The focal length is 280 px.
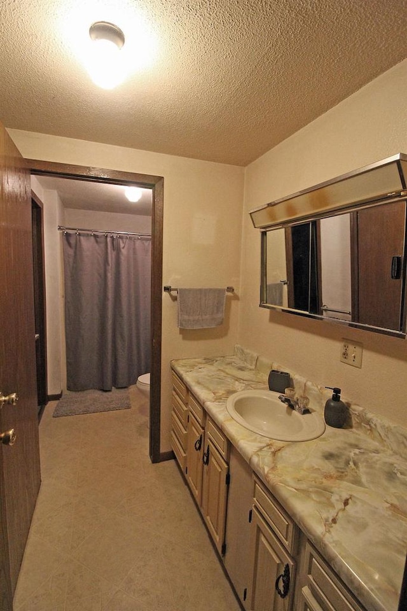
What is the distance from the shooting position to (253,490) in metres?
1.07

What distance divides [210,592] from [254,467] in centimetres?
83

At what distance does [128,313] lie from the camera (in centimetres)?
352

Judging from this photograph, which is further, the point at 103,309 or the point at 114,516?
the point at 103,309

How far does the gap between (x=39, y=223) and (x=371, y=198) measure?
2785 millimetres

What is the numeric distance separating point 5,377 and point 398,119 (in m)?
1.84

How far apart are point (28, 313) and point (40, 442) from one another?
140 cm

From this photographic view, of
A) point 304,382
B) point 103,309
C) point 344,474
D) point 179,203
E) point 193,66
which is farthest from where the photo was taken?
point 103,309

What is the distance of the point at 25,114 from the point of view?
1.52 metres

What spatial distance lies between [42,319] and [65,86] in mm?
2118

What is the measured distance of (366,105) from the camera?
3.87 feet

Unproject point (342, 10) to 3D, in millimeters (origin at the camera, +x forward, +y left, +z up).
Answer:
(867, -427, 906)

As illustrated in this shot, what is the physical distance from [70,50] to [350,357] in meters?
1.68

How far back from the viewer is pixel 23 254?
1502 mm

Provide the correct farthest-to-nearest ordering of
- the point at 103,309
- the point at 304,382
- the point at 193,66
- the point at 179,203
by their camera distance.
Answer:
the point at 103,309 → the point at 179,203 → the point at 304,382 → the point at 193,66

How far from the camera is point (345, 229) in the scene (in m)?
1.20

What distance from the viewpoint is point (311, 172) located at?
4.94 feet

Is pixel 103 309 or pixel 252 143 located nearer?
pixel 252 143

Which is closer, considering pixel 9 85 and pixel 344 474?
pixel 344 474

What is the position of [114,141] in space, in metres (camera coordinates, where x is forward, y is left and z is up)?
(1.81, 0.57, 1.05)

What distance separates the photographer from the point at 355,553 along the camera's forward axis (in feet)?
2.17

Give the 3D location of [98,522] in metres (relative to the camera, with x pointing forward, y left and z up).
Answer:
(1.65, 0.62, -1.27)

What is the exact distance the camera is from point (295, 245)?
151 cm
